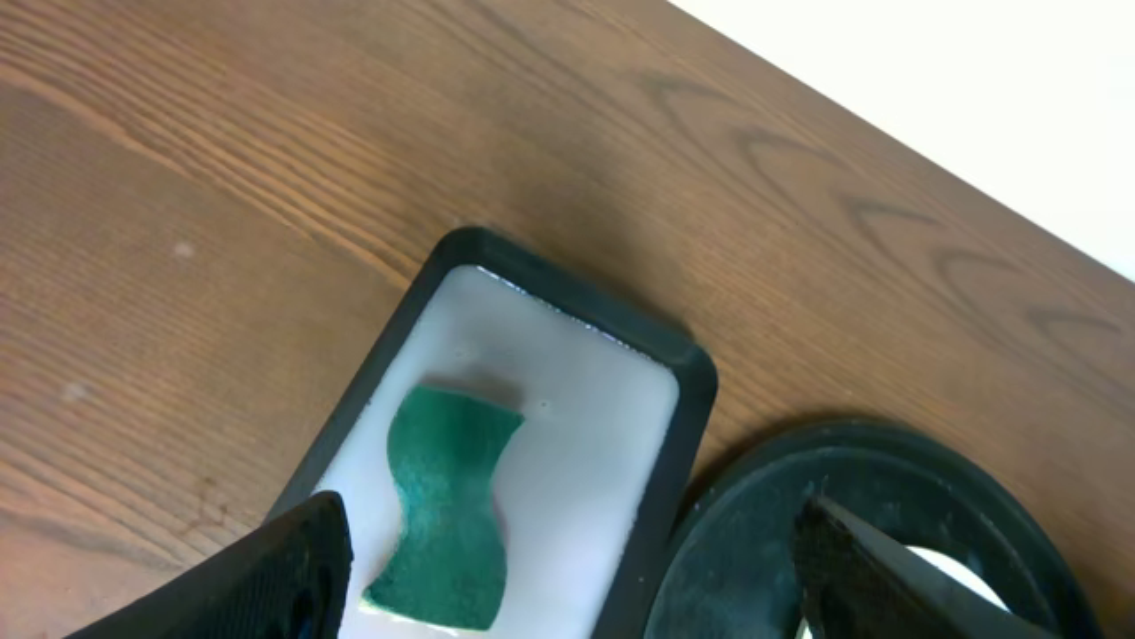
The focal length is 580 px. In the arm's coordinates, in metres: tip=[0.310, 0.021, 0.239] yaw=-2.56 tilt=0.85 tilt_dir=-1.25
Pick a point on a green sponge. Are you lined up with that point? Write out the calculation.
Green sponge: at (444, 506)
Spot straight below the gripper: (443, 530)
Offset right in the picture ≈ -0.001 m
Offset up in the picture ≈ 0.011 m
Picture right, in the arm's axes = (cos(yaw), sin(yaw)) = (cos(-2.56), sin(-2.56)) = (-0.836, -0.549)
Picture up, in the arm's axes = (-sin(yaw), cos(yaw)) = (0.549, -0.836)
Move = offset right × picture right + offset up × picture up = -0.001 × (-0.836, -0.549) + 0.011 × (0.549, -0.836) = (0.007, -0.009) m
Goal = tip + move = (0.310, 0.021) + (0.007, -0.009) = (0.317, 0.012) m
Distance to move = √(0.007² + (-0.009)²) = 0.011 m
Lined up (within 0.02 m)? 0.011 < 0.02, so yes
